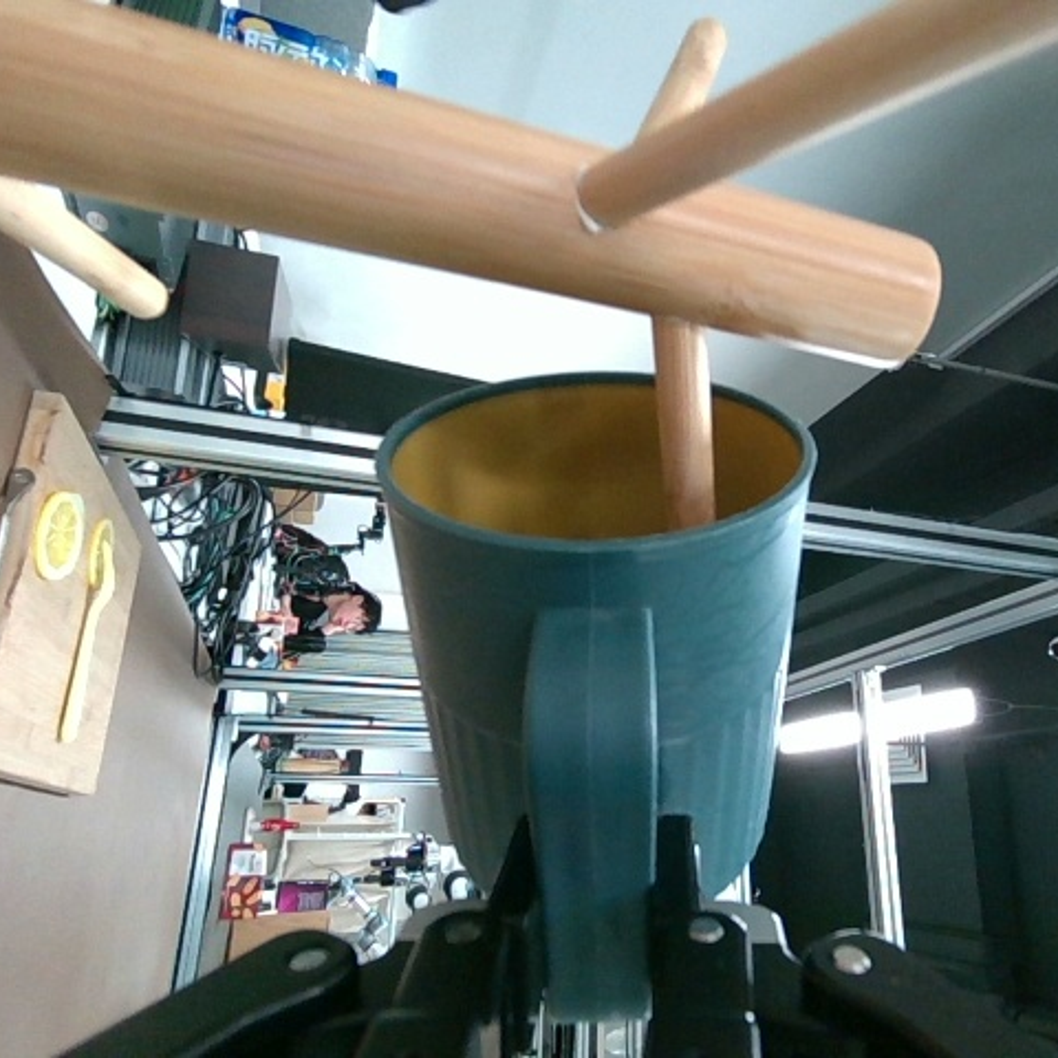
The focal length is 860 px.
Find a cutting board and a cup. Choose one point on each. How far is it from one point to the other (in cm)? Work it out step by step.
Cutting board: at (1, 737), depth ≈ 52.3 cm
Cup: at (602, 649), depth ≈ 11.5 cm
Offset in the image plane ≈ 41.2 cm
Depth offset = 52.3 - 11.5 = 40.8 cm
Distance = sqrt(offset in the image plane^2 + depth offset^2) = sqrt(41.2^2 + 40.8^2) = 58.0 cm
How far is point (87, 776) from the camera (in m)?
0.741
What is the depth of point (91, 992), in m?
0.958
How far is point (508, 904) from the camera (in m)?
0.127
